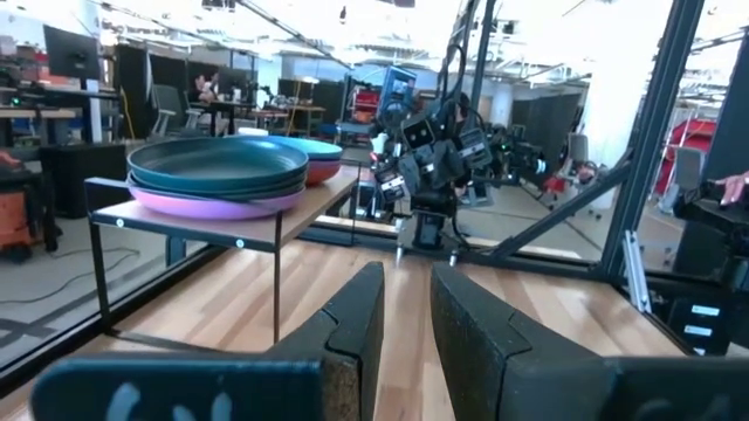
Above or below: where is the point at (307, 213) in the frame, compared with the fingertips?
Above.
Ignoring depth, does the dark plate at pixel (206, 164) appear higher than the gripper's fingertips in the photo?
Yes.
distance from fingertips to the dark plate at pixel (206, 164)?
About 42.7 centimeters.
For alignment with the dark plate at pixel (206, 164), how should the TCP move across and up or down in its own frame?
Left by 22.2 centimeters / down by 4.6 centimeters.
